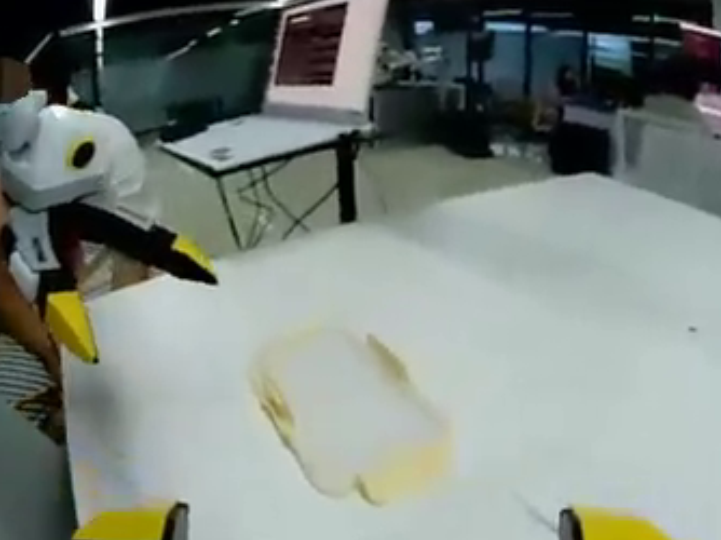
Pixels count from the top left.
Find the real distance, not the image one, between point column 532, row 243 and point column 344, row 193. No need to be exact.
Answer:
418 mm
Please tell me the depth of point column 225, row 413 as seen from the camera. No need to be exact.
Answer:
340 mm
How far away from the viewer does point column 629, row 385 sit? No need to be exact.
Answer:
343 mm
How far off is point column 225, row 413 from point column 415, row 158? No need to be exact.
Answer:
4669 mm
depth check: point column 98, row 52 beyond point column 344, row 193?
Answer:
Yes
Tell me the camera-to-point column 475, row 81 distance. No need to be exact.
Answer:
4839 mm
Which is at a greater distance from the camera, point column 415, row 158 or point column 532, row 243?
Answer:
Point column 415, row 158
